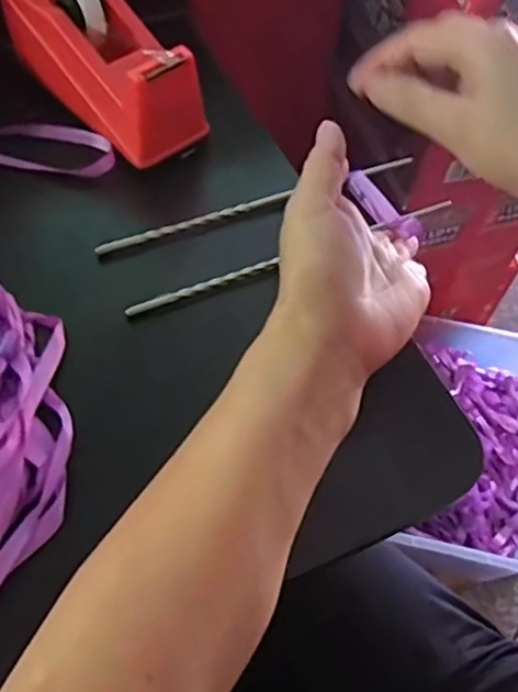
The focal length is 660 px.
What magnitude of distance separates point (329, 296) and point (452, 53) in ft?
0.452

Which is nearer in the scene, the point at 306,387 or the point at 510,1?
the point at 306,387

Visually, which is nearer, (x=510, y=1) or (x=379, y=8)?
(x=510, y=1)

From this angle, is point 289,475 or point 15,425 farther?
point 15,425

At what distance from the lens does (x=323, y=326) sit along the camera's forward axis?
0.965 ft

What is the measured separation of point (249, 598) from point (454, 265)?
765 mm

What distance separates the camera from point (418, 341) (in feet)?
2.861

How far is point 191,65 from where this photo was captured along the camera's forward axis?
16.52 inches

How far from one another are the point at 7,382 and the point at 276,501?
0.162m

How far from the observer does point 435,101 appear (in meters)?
0.319

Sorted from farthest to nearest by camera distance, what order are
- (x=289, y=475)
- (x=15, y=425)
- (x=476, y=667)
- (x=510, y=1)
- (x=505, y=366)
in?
(x=505, y=366), (x=510, y=1), (x=476, y=667), (x=15, y=425), (x=289, y=475)

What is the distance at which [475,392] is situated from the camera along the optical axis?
0.807m

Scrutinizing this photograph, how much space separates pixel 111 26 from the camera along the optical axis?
437mm

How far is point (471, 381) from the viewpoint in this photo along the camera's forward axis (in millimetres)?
812

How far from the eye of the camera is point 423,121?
1.074ft

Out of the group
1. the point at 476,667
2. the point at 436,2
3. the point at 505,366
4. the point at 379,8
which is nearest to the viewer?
the point at 476,667

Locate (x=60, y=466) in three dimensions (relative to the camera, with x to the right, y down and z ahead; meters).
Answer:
(-0.098, 0.060, 0.328)

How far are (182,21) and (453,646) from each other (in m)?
0.550

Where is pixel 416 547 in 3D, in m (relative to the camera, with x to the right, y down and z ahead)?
(0.162, 0.207, 0.673)

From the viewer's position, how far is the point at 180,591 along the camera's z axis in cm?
25.1

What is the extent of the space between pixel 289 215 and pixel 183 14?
1.156 feet

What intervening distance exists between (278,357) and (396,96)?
0.151 m

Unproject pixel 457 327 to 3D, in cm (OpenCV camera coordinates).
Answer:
(26.0, -2.4, 86.2)
